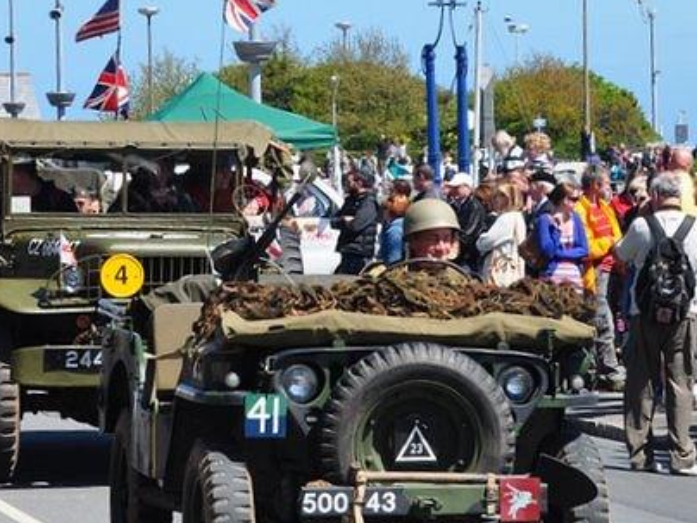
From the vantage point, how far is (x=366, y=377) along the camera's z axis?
9.72m

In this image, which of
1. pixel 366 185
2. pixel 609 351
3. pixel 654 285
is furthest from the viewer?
pixel 366 185

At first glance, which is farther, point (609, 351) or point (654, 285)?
point (609, 351)

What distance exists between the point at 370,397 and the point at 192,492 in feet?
3.19

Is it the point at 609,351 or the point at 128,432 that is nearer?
the point at 128,432

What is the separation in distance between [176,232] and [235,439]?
7134mm

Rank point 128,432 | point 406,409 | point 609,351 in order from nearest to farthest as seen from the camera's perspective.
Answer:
point 406,409 → point 128,432 → point 609,351

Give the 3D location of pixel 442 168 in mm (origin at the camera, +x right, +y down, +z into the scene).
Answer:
(1862, -1847, 48146)

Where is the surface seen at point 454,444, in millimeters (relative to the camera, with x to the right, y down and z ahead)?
(434, 749, 9938)

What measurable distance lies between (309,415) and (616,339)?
39.6 ft

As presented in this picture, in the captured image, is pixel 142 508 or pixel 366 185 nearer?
pixel 142 508

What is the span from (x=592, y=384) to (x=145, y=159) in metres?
7.01

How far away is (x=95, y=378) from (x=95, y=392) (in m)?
0.36

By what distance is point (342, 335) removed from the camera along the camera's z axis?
985 cm

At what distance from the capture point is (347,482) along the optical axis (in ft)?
32.0

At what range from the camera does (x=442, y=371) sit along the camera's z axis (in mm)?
9770

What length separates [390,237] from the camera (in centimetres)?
2278

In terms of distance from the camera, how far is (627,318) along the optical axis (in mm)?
16703

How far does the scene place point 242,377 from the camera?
1006 centimetres

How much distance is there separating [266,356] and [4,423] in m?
5.89

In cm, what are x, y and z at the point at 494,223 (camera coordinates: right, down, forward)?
(123, -32, 2045)

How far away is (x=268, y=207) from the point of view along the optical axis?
722 inches

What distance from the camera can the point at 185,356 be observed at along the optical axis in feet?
35.0
